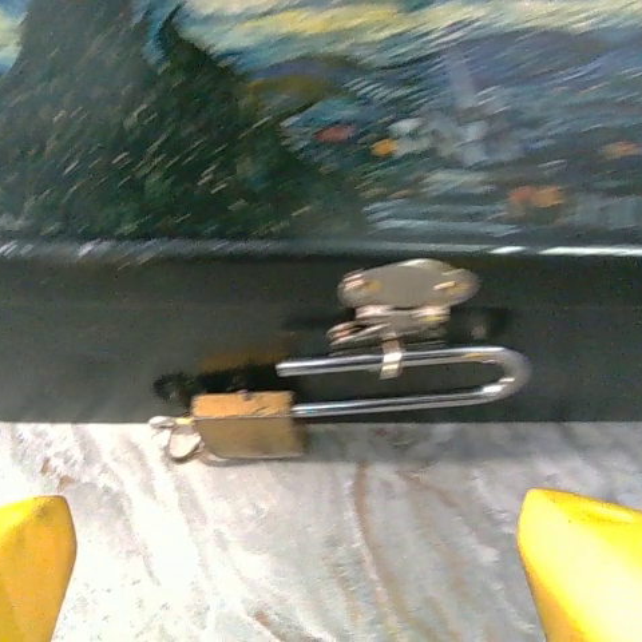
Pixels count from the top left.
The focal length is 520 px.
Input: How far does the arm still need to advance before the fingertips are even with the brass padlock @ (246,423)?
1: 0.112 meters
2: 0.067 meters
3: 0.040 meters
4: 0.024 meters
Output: 3
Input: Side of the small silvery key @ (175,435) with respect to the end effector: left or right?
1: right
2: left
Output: 2
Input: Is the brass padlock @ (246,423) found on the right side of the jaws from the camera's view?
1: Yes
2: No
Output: 2
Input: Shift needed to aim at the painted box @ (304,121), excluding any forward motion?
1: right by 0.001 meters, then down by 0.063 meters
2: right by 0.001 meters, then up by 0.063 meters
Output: 2
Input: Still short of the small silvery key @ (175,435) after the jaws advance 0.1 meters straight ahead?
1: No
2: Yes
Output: 1
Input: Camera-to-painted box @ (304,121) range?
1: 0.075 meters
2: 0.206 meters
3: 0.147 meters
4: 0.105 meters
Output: 4
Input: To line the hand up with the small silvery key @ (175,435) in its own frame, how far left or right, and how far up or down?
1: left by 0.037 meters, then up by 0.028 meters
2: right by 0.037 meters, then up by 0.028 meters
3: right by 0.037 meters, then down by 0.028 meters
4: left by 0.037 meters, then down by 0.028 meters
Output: 4
